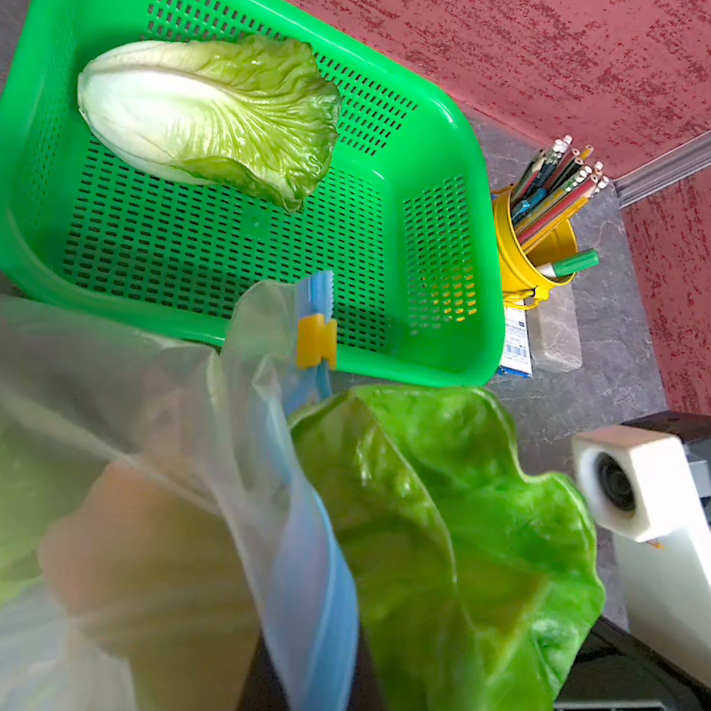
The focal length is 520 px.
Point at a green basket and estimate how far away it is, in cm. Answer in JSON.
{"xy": [113, 242], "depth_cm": 37.6}
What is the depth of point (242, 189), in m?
0.38
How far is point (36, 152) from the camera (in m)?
0.31
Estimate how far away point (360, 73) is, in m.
0.45
